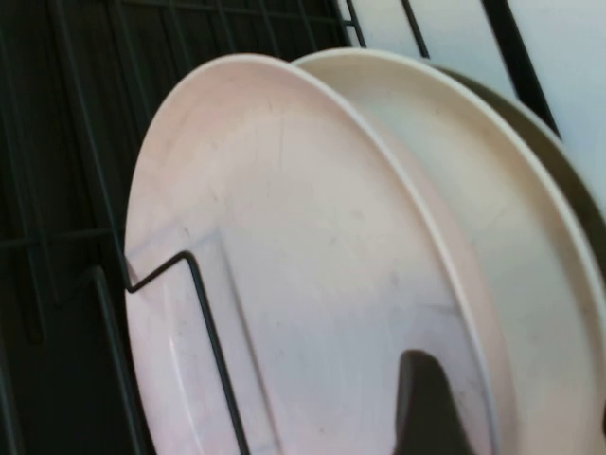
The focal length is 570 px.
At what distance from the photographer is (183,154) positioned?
0.690 feet

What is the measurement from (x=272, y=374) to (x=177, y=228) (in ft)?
0.224

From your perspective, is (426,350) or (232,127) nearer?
(426,350)

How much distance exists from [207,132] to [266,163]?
27mm

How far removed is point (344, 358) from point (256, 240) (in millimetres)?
53

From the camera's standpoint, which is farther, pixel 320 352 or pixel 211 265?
pixel 211 265

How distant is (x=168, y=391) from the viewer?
0.232 m

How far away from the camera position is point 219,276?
213mm

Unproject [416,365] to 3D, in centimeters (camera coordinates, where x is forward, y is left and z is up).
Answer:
(10.4, -2.2, -2.4)

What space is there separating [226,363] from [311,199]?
0.077 metres

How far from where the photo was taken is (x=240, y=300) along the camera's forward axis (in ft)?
0.677

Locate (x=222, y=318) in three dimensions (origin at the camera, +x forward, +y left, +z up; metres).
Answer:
(0.214, 0.028, -0.032)

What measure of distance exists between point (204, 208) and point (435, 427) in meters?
0.147

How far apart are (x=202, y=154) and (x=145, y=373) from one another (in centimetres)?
9.4

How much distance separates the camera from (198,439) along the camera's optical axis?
0.227 meters

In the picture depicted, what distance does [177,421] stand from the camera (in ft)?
0.754

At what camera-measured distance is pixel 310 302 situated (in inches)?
7.12

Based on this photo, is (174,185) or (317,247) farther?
(174,185)

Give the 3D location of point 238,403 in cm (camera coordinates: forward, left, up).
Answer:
(21.0, 2.1, -6.2)

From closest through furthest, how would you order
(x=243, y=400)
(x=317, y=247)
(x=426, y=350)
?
(x=426, y=350), (x=317, y=247), (x=243, y=400)

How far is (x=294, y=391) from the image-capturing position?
7.44 inches

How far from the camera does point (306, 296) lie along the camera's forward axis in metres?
0.182

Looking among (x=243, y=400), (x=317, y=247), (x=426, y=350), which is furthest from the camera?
(x=243, y=400)
